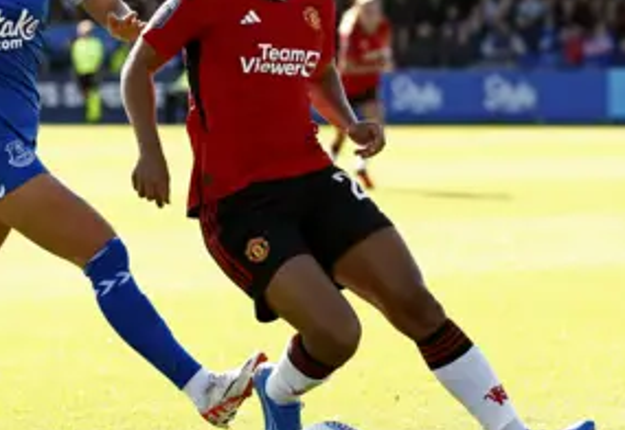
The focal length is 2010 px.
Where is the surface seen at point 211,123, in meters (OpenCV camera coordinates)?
(-0.32, -0.29, 6.47)

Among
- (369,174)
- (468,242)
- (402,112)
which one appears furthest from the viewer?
(402,112)

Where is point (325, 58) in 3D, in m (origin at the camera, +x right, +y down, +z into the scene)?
(0.04, -0.53, 6.80)

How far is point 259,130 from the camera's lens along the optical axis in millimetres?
6443

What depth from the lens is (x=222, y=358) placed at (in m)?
9.22

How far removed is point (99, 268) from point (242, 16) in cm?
118

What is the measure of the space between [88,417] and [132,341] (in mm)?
823

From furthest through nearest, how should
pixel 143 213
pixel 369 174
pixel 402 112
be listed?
pixel 402 112 > pixel 369 174 > pixel 143 213

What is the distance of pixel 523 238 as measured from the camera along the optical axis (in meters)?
14.9

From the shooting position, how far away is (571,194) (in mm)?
19176

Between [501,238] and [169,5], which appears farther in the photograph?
[501,238]

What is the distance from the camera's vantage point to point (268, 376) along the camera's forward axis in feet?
22.3

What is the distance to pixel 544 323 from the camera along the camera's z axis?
33.6ft

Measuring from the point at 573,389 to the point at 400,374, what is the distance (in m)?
0.86

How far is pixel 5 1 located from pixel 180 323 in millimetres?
3547

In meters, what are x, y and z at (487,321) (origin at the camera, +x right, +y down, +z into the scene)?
(0.90, 0.55, 10.36)

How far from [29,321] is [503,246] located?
4.73 meters

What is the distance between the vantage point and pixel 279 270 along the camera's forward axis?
20.4 ft

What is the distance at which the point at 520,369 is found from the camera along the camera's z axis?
343 inches

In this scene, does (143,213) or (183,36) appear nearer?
(183,36)

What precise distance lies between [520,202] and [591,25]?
22.8m

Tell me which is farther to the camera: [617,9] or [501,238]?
[617,9]

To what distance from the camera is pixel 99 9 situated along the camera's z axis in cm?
744
